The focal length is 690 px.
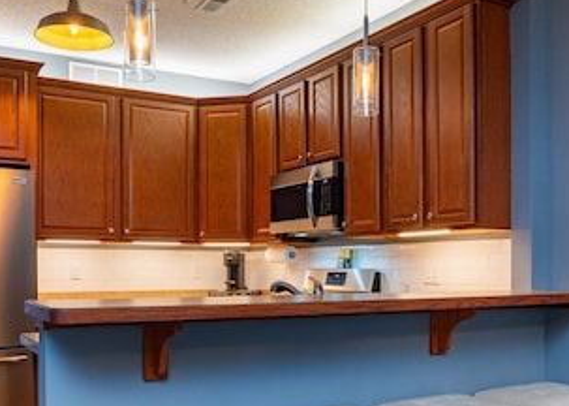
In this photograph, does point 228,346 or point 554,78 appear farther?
point 554,78

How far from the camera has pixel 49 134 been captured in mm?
4859

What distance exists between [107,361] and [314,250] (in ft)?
9.89

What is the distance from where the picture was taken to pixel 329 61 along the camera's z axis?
4185 millimetres

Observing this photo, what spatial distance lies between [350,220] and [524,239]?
1.17 meters

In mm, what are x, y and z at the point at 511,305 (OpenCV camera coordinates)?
(843, 379, 2471)

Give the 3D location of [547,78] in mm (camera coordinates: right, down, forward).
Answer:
(1200, -566, 3095)

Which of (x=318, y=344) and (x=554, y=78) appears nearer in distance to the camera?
(x=318, y=344)

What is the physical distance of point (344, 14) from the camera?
4330 mm

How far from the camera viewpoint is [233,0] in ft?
13.5

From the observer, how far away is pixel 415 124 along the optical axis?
342 cm

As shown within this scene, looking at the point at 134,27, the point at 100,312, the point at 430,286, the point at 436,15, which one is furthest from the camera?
the point at 430,286

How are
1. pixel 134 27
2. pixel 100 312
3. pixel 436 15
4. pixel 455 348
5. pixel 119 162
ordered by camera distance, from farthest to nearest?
pixel 119 162 > pixel 436 15 > pixel 455 348 > pixel 134 27 > pixel 100 312

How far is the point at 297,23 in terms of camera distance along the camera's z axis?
177 inches

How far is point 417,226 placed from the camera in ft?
11.1

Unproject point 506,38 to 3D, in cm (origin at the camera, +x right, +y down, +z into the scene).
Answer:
(103, -75, 316)

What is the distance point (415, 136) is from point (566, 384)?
4.50 ft

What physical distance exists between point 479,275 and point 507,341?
72 centimetres

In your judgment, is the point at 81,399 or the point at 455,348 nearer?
the point at 81,399

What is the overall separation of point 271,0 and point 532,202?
1.99m

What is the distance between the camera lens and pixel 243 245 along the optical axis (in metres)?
5.67

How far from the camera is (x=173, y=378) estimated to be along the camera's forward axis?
2208mm

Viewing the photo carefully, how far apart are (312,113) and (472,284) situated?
1.49 metres
